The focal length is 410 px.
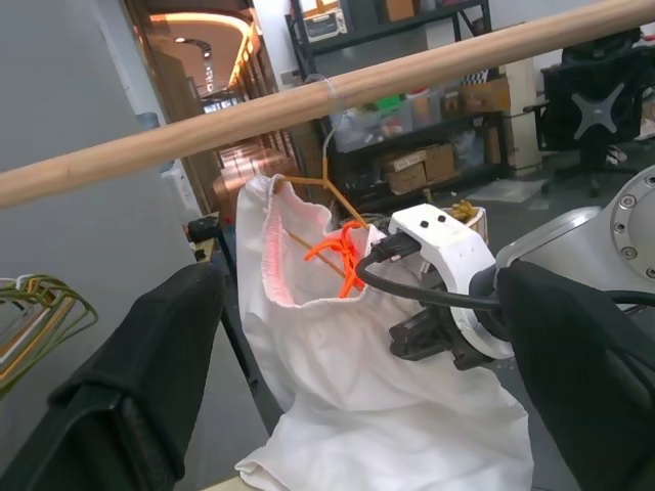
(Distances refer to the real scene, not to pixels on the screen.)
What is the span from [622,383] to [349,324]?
0.953ft

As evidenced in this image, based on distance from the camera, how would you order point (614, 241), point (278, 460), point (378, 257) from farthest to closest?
1. point (278, 460)
2. point (378, 257)
3. point (614, 241)

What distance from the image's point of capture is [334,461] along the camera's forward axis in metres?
0.348

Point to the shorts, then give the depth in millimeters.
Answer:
(338, 389), 354 millimeters

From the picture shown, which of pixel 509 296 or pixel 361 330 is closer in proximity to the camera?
pixel 509 296

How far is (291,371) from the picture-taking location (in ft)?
1.204

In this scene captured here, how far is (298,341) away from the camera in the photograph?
1.189ft

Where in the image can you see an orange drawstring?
(347, 257)

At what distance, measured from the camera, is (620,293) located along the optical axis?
197 mm

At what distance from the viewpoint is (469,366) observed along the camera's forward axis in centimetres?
27.7

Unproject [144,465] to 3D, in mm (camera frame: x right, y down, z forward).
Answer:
(-30, 36, 65)

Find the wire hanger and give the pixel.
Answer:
[325, 181]

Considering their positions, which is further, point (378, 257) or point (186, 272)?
point (378, 257)

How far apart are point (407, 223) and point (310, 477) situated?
235 millimetres

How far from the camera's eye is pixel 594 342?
2.67 inches

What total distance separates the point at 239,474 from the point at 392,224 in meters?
0.281

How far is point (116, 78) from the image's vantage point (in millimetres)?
849

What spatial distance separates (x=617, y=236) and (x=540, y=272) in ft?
0.510

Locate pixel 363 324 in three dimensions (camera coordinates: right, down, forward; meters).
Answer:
(0.031, 0.066, 0.343)

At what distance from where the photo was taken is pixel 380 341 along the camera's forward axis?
1.114 feet
